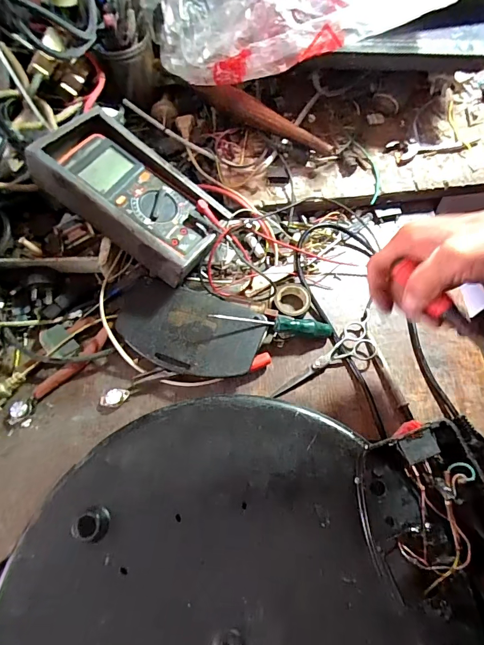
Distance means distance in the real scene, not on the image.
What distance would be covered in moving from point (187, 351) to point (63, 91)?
402mm

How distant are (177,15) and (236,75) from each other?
129mm

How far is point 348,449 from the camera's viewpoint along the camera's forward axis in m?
0.301

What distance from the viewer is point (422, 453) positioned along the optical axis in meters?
0.290

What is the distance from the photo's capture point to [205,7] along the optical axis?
1.615 ft

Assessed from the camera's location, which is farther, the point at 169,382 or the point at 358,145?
the point at 358,145

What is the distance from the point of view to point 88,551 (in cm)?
28.4

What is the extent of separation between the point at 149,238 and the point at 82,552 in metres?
0.288

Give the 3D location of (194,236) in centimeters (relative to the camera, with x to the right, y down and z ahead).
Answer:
(-5.4, -9.9, 44.5)

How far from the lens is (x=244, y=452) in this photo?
30.9cm

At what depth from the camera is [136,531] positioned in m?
0.290

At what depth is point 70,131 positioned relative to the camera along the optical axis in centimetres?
43.4

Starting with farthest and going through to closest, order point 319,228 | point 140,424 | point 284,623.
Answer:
point 319,228, point 140,424, point 284,623

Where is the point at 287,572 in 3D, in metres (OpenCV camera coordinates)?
(0.032, 0.180, 0.278)

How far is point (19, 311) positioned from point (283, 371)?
0.321m

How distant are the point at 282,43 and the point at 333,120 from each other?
0.182 metres

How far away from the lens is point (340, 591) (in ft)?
0.891

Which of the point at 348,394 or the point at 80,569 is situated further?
the point at 348,394

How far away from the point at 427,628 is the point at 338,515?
86mm

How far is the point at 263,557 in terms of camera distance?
0.925 feet

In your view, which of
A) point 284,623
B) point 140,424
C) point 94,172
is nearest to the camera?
point 284,623

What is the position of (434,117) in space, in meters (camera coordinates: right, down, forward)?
(0.280, -0.297, 0.560)
